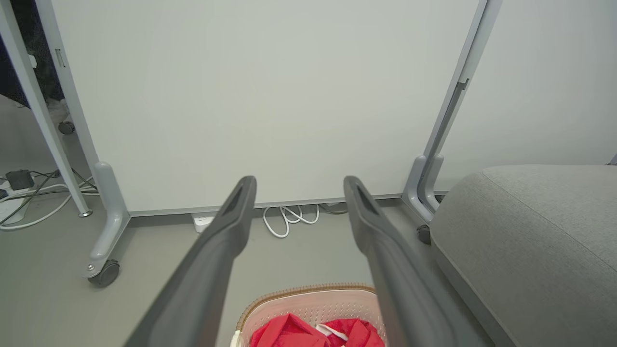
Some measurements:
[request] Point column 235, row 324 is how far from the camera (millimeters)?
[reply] 512 millimeters
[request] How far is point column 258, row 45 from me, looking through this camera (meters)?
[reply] 0.528 meters
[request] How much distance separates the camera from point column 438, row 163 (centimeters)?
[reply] 83.7 centimeters
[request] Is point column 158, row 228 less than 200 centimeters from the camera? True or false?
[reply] true
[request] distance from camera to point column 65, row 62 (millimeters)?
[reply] 458 millimeters
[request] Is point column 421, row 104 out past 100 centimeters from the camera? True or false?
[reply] false
